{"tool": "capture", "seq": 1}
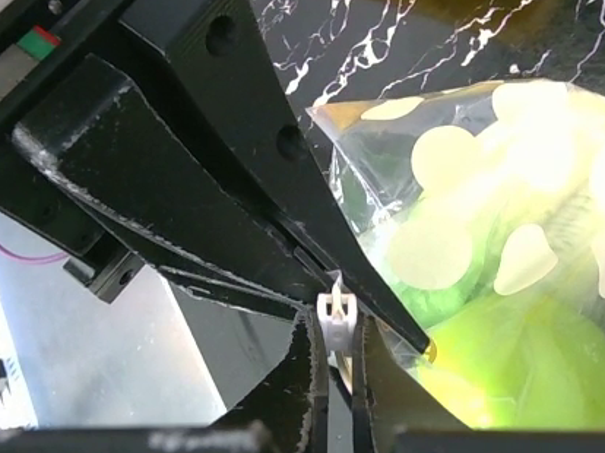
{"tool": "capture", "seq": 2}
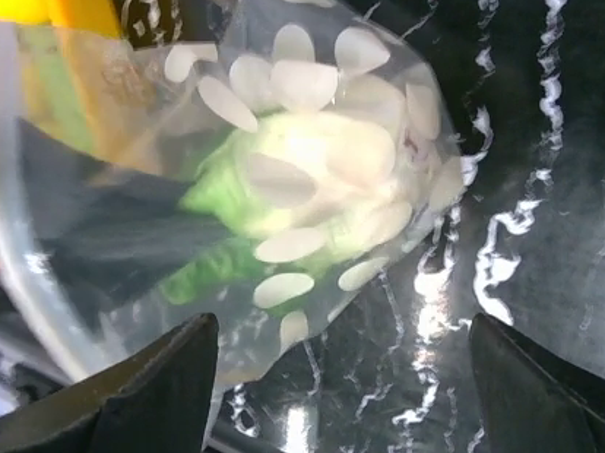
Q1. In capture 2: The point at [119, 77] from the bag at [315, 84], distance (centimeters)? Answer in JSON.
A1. {"answer_cm": 8.5}

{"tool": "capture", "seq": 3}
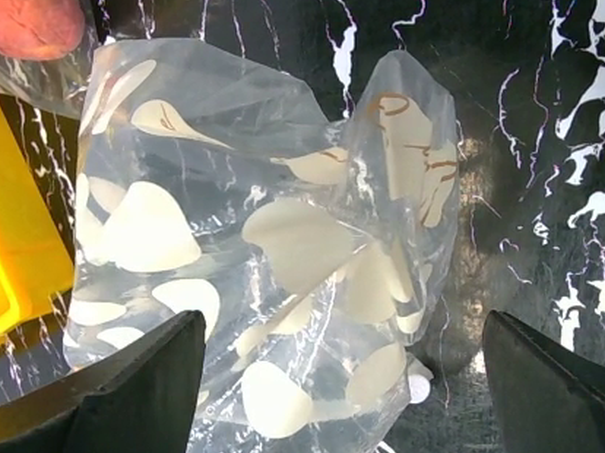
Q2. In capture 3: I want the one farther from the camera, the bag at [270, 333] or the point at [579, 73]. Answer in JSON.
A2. {"answer": "point at [579, 73]"}

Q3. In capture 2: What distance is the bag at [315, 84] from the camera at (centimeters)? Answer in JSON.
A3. {"answer_cm": 25.2}

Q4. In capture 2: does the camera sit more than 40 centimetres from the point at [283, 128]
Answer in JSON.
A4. {"answer": false}

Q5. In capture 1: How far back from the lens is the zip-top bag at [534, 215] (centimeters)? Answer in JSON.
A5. {"answer_cm": 20.4}

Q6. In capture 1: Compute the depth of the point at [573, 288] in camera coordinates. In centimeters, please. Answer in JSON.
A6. {"answer_cm": 19.6}

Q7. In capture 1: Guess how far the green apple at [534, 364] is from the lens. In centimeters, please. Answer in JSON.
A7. {"answer_cm": 17.6}

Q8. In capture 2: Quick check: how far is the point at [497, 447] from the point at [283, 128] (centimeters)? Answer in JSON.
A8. {"answer_cm": 17.0}

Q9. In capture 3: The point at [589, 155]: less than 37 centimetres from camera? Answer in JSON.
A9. {"answer": true}

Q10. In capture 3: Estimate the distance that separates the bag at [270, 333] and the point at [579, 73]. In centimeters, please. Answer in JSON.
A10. {"answer_cm": 15.4}

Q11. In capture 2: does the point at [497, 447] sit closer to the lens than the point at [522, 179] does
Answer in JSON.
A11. {"answer": true}

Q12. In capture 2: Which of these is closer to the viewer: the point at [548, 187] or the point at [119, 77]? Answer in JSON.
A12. {"answer": "point at [119, 77]"}

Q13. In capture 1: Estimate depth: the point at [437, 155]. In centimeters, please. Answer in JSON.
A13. {"answer_cm": 22.4}

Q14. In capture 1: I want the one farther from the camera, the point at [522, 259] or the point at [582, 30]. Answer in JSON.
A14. {"answer": "point at [582, 30]"}

